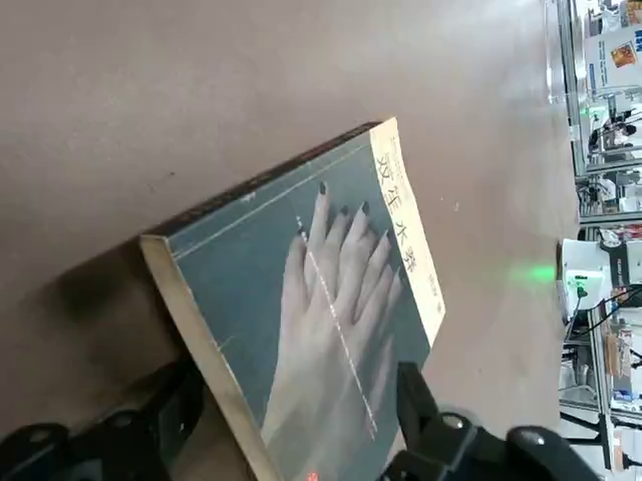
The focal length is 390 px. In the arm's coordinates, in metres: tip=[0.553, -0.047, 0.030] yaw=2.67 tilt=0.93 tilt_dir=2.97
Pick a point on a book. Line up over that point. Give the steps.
Book: at (297, 283)
Where the gripper would land: (300, 371)
Offset right in the image ≈ 0.001 m
Offset up in the image ≈ 0.035 m
Image right, in the arm's axes = (cos(yaw), sin(yaw)) = (cos(2.67), sin(2.67)) = (-0.891, 0.454)
Image up, in the arm's axes = (-sin(yaw), cos(yaw)) = (-0.454, -0.891)
Move = offset right × image right + offset up × image up = 0.001 × (-0.891, 0.454) + 0.035 × (-0.454, -0.891) = (-0.017, -0.031) m
New position = tip + move = (0.553, -0.047) + (-0.017, -0.031) = (0.536, -0.078) m
Distance to move = √((-0.017)² + (-0.031)²) = 0.035 m
Lined up to begin with (within 0.02 m)? 0.035 ≥ 0.02, so no
